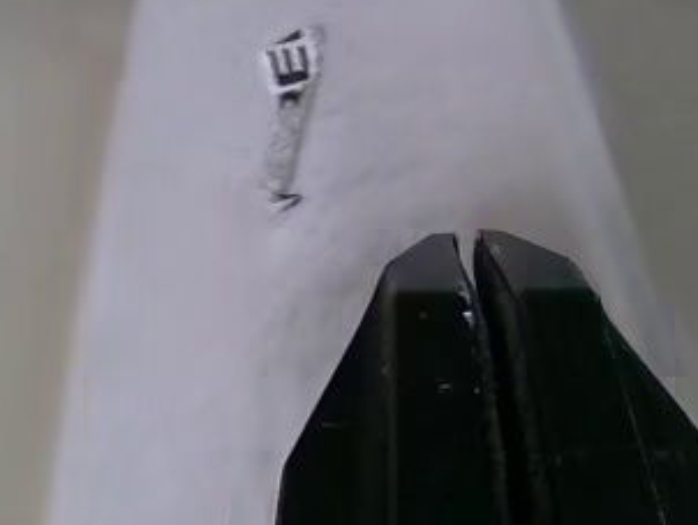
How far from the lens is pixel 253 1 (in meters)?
0.173

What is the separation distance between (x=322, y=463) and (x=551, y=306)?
0.077 ft

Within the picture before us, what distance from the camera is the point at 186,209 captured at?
15.8 cm

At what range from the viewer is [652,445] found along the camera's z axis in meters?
0.065

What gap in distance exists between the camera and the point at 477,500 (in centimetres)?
6.1

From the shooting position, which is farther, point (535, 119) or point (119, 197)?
point (119, 197)

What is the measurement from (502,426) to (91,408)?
0.341 ft

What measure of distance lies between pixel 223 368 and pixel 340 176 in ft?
0.105

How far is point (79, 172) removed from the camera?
0.193 meters

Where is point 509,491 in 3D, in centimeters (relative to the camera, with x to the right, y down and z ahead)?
(1.1, 1.6, 6.6)

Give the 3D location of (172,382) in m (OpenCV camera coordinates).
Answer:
(-0.026, 0.018, 0.140)

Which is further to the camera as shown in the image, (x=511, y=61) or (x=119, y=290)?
(x=119, y=290)

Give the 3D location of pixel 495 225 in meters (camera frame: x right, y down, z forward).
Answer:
(0.019, -0.005, 0.117)

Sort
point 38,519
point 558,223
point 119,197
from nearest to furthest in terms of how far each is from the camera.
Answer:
point 558,223 < point 38,519 < point 119,197

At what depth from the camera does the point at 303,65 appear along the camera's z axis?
0.150m

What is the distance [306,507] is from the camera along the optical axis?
0.063m

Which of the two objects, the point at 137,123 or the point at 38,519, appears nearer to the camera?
the point at 38,519

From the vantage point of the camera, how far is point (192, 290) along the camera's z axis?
14.7cm

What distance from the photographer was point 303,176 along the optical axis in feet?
0.446

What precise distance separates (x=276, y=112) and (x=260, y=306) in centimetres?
3.5

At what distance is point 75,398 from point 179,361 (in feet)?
0.100

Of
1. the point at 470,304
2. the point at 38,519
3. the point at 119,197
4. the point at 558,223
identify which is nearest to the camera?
the point at 470,304
